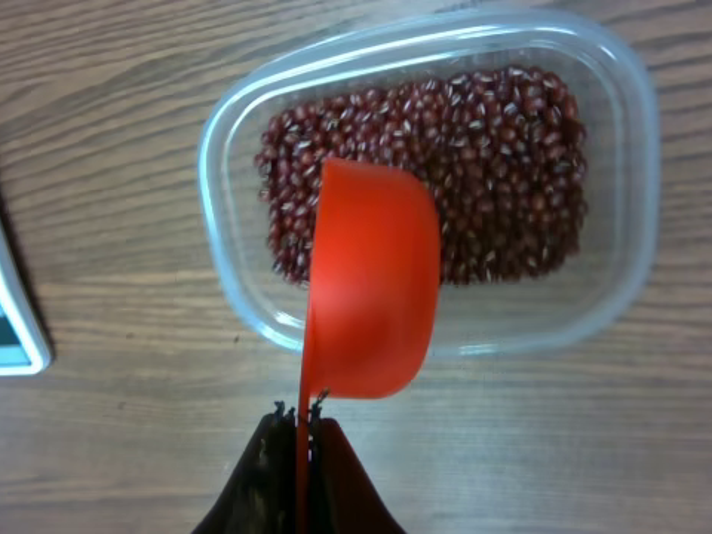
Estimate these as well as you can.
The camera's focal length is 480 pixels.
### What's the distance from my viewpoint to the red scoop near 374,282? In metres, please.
0.10 meters

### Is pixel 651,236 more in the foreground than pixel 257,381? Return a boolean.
True

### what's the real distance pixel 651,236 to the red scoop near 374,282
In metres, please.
0.11 meters

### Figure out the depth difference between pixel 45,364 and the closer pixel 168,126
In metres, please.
0.05 meters

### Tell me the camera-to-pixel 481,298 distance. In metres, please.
0.25 meters

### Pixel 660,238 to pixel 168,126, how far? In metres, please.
0.25 meters

